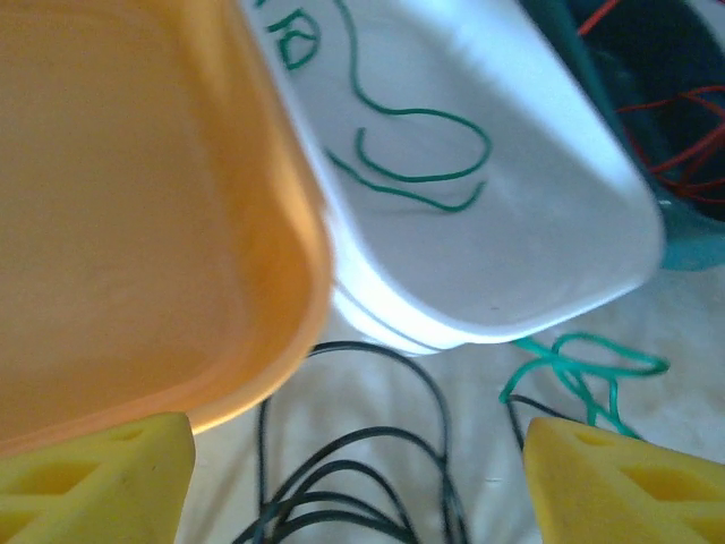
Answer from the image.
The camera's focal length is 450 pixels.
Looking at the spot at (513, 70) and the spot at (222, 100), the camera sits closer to the spot at (222, 100).
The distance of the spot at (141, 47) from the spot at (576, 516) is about 25.9 cm.
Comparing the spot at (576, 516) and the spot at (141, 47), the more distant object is the spot at (141, 47).
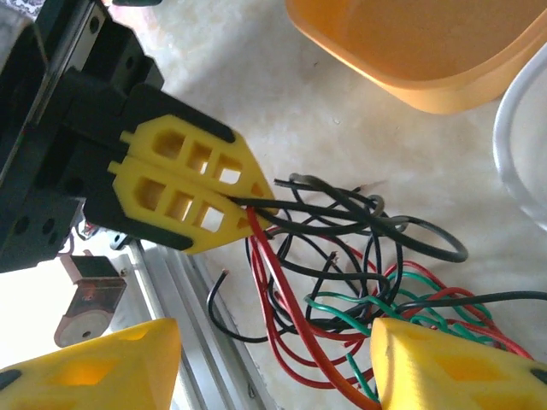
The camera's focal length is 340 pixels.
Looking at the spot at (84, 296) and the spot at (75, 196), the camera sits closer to the spot at (75, 196).
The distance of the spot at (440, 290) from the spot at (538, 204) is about 8.2 cm.
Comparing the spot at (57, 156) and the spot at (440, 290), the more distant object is the spot at (440, 290).
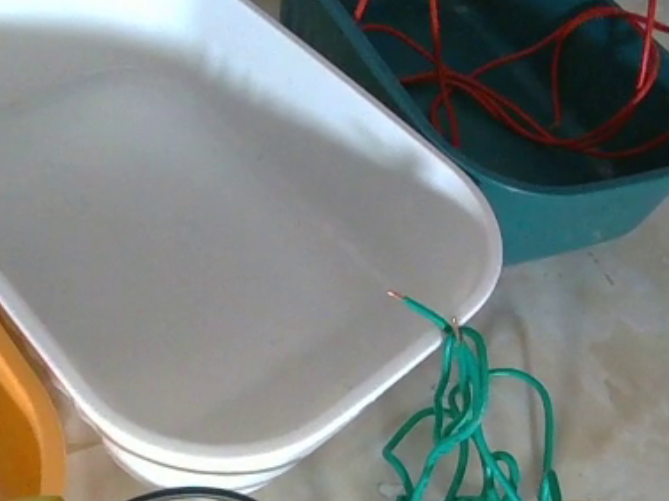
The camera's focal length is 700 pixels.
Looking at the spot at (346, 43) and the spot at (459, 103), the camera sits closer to the spot at (346, 43).
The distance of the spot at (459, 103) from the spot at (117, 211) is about 20.6 cm.
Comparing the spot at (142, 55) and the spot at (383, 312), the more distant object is the spot at (142, 55).
